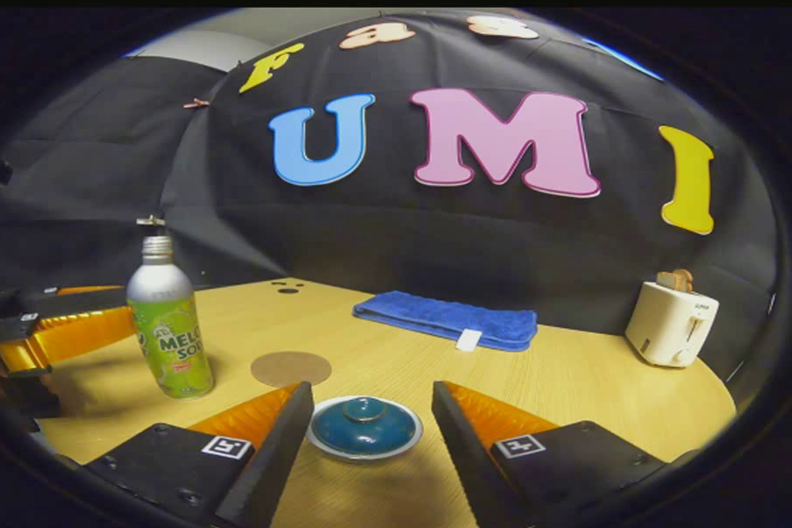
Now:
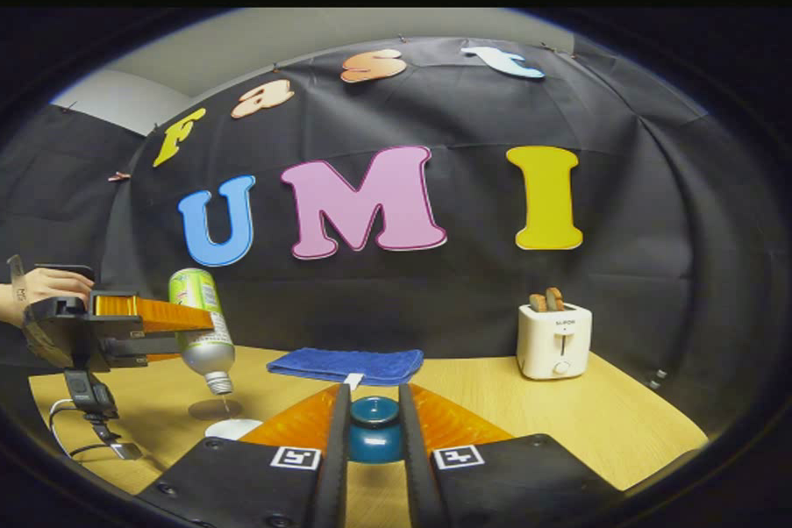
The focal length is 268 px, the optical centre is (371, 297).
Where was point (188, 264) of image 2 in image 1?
[268, 184]
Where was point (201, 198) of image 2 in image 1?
[300, 115]
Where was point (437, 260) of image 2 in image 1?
[582, 213]
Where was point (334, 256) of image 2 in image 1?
[467, 186]
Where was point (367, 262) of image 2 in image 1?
[502, 201]
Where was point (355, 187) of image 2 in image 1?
[504, 119]
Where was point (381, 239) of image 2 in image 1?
[529, 177]
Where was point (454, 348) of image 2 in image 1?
[570, 319]
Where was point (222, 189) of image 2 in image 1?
[330, 105]
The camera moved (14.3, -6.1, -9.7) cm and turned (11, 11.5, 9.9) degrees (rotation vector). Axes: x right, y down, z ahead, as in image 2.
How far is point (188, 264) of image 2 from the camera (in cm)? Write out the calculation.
Match in image 1: (268, 184)
Lens distortion: too large to triangulate
Depth ≈ 74.8 cm
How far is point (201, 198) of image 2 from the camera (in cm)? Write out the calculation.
Match in image 1: (300, 115)
Lens distortion: too large to triangulate
Depth ≈ 64.8 cm
